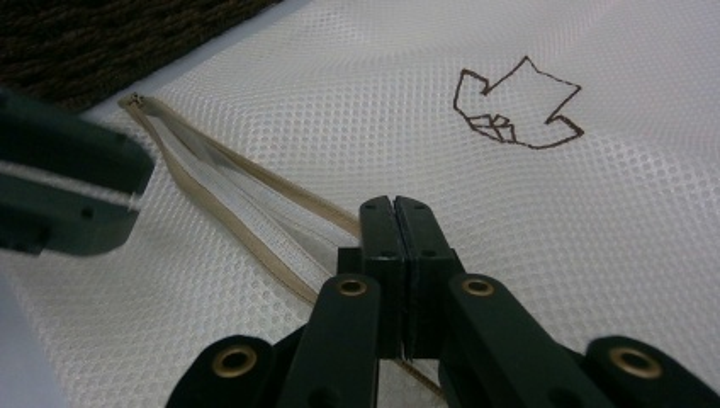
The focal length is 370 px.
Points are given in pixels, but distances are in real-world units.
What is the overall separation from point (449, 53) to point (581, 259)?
126mm

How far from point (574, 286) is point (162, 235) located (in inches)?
6.12

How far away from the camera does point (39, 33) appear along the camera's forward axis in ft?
0.543

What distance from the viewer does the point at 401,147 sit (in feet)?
0.536

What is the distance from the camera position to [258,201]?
0.476 feet

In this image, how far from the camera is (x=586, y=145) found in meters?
0.157

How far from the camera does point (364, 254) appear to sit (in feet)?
0.263

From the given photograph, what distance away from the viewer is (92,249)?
96 mm

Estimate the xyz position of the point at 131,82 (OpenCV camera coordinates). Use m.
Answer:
(-0.127, -0.067, 0.204)

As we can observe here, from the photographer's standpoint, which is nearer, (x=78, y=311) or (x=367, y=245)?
(x=367, y=245)

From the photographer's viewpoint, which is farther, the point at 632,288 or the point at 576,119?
the point at 576,119

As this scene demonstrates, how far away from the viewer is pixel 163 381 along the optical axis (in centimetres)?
10.6

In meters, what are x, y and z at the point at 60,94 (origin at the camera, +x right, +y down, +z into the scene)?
(-0.148, -0.054, 0.181)

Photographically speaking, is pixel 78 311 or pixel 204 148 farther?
pixel 204 148

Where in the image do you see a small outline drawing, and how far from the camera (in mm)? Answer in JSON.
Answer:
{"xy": [518, 107], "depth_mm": 173}

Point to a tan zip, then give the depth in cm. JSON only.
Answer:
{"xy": [218, 209], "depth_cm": 14.7}

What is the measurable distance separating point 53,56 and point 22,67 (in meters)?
0.013

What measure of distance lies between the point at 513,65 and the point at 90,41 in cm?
21.3

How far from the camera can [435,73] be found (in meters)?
0.188
